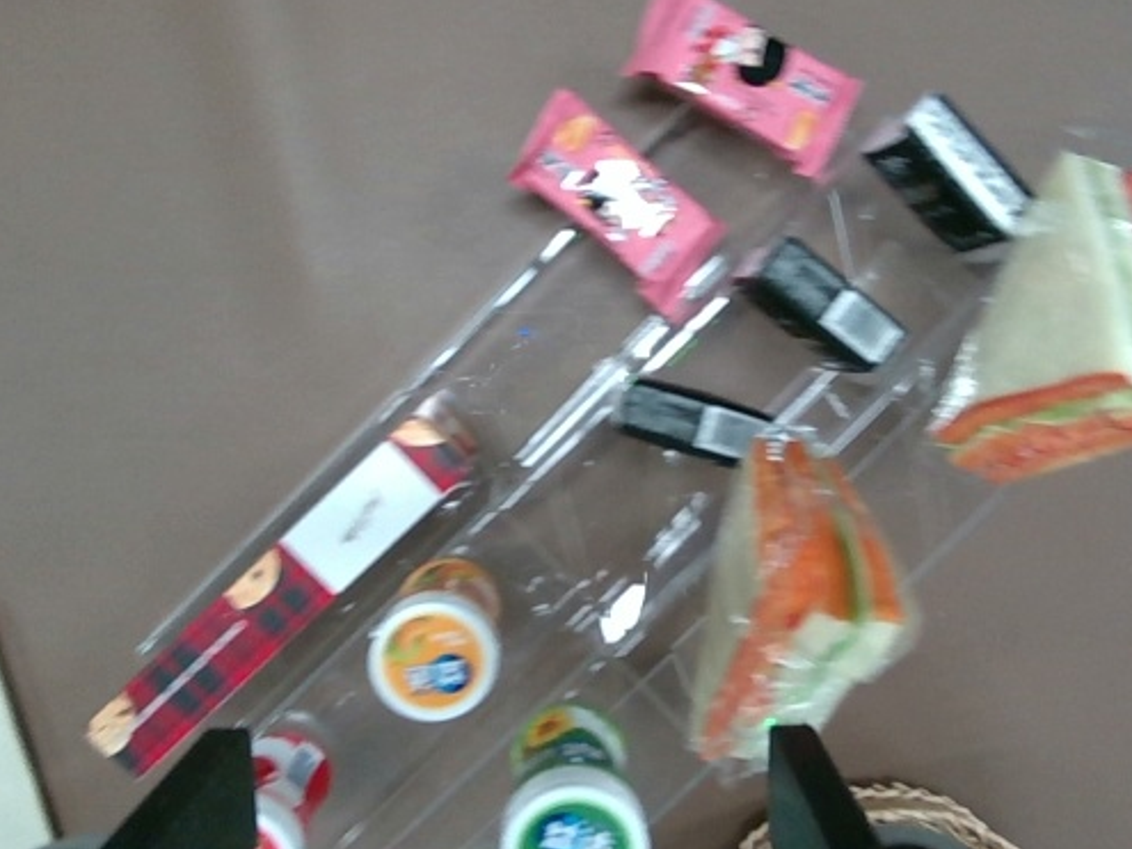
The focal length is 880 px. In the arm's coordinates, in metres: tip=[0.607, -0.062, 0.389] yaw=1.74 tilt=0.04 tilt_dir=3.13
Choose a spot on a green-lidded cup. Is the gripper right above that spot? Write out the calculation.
Green-lidded cup: at (577, 831)
Spot straight below the gripper: (558, 462)
Offset right in the picture ≈ 0.009 m
Offset up in the picture ≈ -0.113 m
Picture right, in the arm's axes = (cos(yaw), sin(yaw)) = (cos(1.74), sin(1.74)) = (-0.168, 0.986)
Picture up, in the arm's axes = (-sin(yaw), cos(yaw)) = (-0.986, -0.168)
Move = offset right × picture right + offset up × picture up = 0.009 × (-0.168, 0.986) + (-0.113) × (-0.986, -0.168) = (0.110, 0.028) m
Target = tip + move = (0.607, -0.062) + (0.110, 0.028) = (0.717, -0.034) m
Distance to move = √(0.110² + 0.028²) = 0.114 m
Lined up (within 0.02 m)? 0.114 ≥ 0.02, so no
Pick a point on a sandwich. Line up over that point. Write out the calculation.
Sandwich: at (1103, 328)
Spot straight below the gripper: (558, 462)
Offset right in the picture ≈ 0.200 m
Offset up in the picture ≈ 0.072 m
Picture right, in the arm's axes = (cos(yaw), sin(yaw)) = (cos(1.74), sin(1.74)) = (-0.168, 0.986)
Picture up, in the arm's axes = (-sin(yaw), cos(yaw)) = (-0.986, -0.168)
Move = offset right × picture right + offset up × picture up = 0.200 × (-0.168, 0.986) + 0.072 × (-0.986, -0.168) = (-0.105, 0.185) m
Target = tip + move = (0.607, -0.062) + (-0.105, 0.185) = (0.502, 0.123) m
Distance to move = √((-0.105)² + 0.185²) = 0.213 m
Lined up already (within 0.02 m)? 0.213 ≥ 0.02, so no
